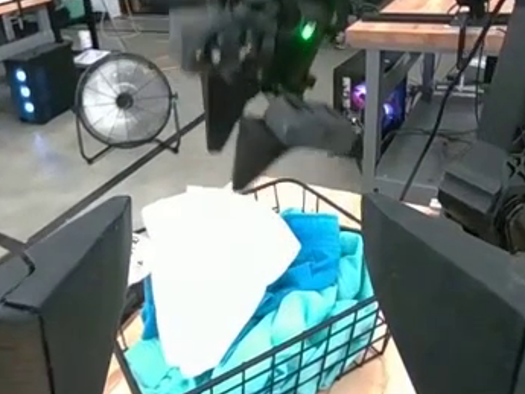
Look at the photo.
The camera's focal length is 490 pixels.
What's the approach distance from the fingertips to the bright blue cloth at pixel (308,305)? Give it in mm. 282
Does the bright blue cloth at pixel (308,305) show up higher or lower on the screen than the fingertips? lower
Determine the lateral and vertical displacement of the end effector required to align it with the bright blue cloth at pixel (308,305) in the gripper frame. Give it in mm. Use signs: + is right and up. [82, -254]
